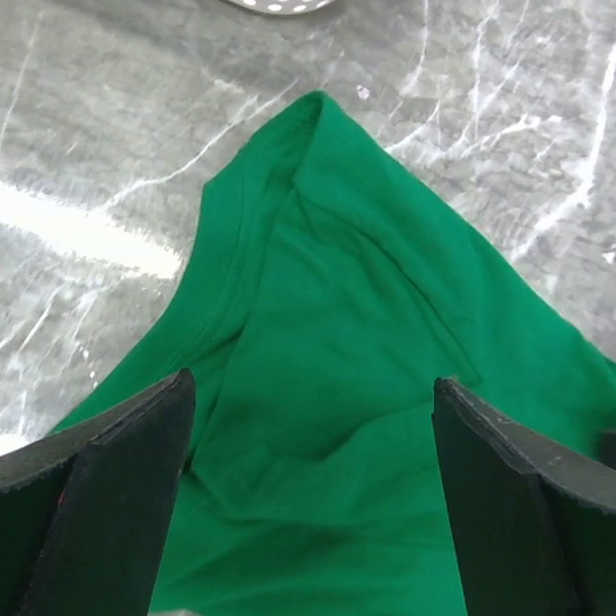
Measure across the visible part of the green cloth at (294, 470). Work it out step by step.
Physical size ≈ 22.5 cm
Edge pixels: (190, 609), (474, 230)
Size in the image = √((474 − 190)² + (609 − 230)²) = 474 px
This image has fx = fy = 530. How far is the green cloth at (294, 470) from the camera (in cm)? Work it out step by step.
Distance from the camera = focal length × physical size ÷ size in the image = 530 × 22.5 ÷ 474 = 25.2 cm
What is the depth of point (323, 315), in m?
0.245
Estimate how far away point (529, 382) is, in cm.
28.3
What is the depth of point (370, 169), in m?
0.244
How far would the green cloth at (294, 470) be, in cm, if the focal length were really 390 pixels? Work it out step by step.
Distance from the camera = focal length × physical size ÷ size in the image = 390 × 22.5 ÷ 474 = 18.5 cm
